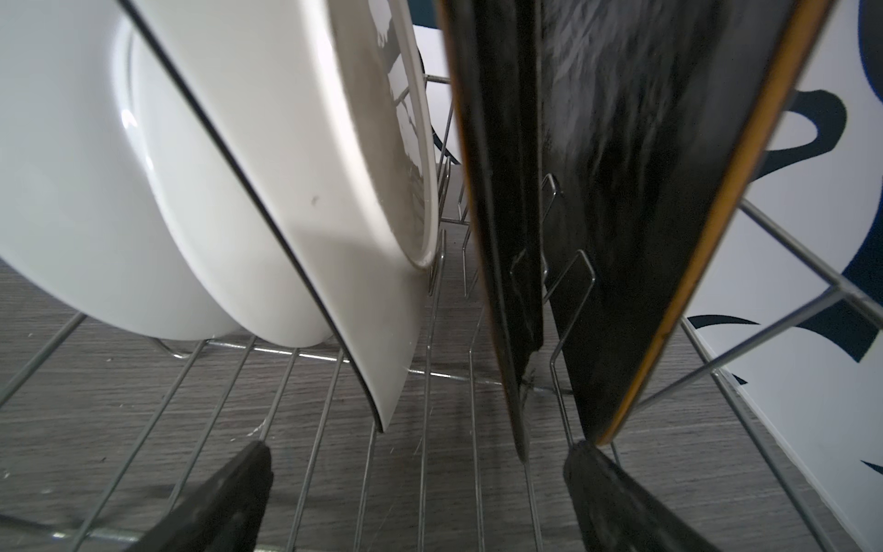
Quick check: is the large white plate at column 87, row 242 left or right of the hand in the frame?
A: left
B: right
A: left
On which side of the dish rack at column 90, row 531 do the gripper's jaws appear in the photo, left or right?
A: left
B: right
B: right
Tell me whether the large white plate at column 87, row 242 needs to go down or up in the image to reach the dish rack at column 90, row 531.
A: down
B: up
A: down
